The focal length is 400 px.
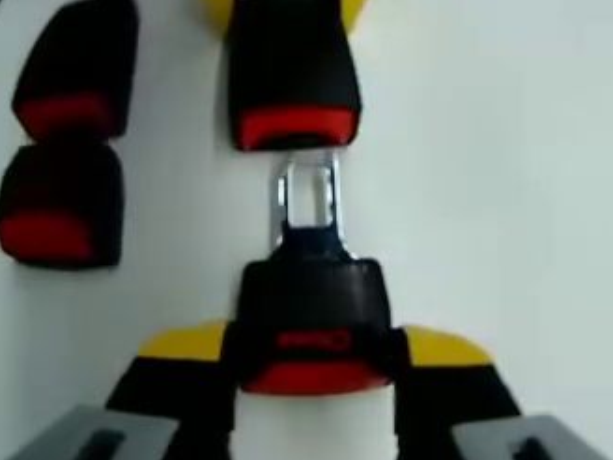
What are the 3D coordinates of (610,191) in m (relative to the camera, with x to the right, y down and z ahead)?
(0.166, -0.012, 0.169)

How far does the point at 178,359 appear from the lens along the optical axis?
88mm

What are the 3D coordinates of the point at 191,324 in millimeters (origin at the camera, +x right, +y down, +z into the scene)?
(-42, 36, 141)

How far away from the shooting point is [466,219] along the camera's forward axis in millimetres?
159

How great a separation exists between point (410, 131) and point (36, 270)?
175 mm

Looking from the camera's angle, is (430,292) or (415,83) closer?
(430,292)

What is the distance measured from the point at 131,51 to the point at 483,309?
19.0cm

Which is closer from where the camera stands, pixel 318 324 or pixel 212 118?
pixel 318 324

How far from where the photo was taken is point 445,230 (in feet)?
0.517

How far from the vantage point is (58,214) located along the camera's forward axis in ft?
0.379

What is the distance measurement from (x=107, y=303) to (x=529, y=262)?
0.580 feet

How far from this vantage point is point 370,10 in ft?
0.611

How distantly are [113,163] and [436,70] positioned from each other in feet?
0.513

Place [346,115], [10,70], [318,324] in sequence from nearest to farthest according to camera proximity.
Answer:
1. [318,324]
2. [346,115]
3. [10,70]

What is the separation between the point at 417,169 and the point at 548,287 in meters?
0.082

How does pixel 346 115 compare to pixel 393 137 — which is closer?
pixel 346 115

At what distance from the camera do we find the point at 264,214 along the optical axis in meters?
0.154

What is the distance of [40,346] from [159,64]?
141 millimetres

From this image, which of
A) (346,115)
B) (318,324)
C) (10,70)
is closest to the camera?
(318,324)

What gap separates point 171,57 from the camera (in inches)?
6.70

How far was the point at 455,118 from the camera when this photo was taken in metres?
0.172

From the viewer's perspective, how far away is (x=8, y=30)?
6.68 inches

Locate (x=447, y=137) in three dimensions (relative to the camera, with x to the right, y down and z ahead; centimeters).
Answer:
(6.5, -4.0, 16.9)
